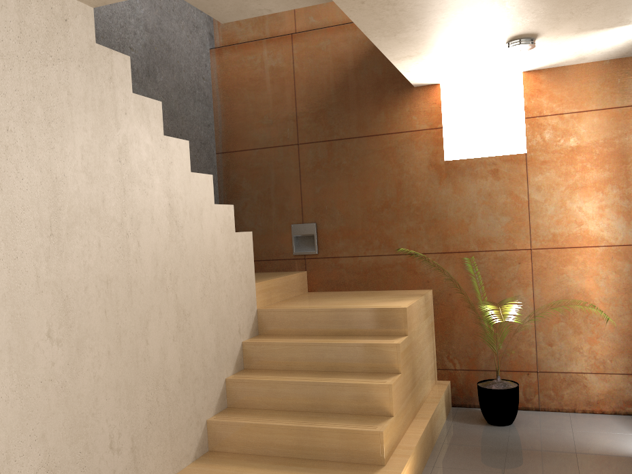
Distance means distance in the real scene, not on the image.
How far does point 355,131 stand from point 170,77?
60.5 inches

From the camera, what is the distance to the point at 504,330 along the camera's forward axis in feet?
13.6

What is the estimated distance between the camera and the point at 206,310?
11.7 ft

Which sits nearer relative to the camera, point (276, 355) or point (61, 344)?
point (61, 344)

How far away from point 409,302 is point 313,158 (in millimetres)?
1615

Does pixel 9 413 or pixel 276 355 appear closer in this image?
pixel 9 413

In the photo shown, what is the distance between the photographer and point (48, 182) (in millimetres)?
2445

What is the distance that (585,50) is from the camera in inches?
158

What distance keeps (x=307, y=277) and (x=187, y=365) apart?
6.35 feet

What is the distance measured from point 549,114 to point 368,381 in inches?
95.8

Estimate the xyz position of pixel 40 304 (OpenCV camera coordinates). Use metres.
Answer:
(-1.09, 0.27, 2.37)

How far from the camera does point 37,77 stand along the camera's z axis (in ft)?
7.96

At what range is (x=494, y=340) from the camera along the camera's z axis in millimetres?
4204

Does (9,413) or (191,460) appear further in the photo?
(191,460)

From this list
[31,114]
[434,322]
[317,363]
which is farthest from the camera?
[434,322]

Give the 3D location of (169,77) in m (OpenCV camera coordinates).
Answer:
(-1.15, -1.25, 4.76)

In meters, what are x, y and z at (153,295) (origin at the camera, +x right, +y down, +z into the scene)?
(-0.83, 0.30, 3.07)

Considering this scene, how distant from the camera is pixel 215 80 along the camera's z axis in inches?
211

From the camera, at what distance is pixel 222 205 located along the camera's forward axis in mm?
3804

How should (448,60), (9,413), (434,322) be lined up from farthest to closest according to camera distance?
(434,322) > (448,60) > (9,413)

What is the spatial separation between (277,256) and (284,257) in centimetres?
6

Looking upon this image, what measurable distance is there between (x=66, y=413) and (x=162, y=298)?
0.82m

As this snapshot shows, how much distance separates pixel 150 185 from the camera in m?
3.10
